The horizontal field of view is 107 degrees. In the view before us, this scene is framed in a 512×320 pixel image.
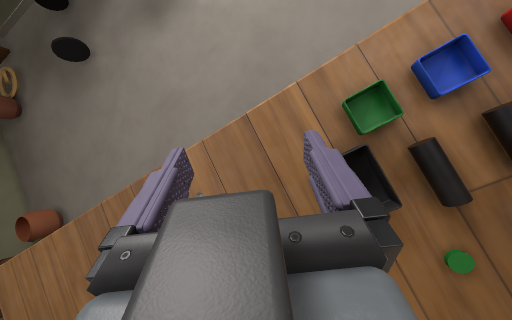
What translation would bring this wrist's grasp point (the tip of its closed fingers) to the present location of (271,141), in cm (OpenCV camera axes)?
(4.6, -3.9, 29.9)

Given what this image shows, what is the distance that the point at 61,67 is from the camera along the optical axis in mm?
1790

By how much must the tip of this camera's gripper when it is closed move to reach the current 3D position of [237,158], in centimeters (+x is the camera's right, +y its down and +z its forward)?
(-3.8, 0.2, 32.4)

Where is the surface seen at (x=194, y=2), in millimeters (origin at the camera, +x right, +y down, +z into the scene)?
(-447, -1145, 1386)

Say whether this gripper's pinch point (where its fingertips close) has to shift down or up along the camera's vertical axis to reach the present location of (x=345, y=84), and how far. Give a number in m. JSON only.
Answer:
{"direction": "up", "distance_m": 0.157}

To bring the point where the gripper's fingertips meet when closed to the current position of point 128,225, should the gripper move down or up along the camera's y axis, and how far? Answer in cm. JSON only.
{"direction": "down", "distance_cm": 3.6}

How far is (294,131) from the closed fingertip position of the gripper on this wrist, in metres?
0.306

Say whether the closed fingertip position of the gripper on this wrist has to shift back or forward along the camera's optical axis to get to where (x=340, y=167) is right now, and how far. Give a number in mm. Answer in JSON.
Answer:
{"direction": "back", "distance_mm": 51}

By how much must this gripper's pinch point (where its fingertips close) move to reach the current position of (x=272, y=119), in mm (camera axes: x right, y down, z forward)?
(48, -91, 297)

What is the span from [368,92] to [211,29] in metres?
1.356

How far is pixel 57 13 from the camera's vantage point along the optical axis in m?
1.791

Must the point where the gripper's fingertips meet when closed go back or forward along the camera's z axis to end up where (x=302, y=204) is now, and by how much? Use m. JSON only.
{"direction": "forward", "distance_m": 0.282}

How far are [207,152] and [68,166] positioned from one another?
2.080 meters

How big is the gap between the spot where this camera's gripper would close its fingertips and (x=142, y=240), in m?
0.099

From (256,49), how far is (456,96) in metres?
1.157

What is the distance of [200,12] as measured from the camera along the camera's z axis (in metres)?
1.374

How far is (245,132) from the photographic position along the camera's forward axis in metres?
0.475

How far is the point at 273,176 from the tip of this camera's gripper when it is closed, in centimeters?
30.7

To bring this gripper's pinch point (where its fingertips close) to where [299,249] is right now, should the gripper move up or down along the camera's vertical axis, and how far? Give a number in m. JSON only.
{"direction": "down", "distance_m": 0.035}

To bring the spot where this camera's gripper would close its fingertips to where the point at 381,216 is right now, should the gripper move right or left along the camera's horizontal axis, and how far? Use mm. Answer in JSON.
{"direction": "right", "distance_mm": 60}
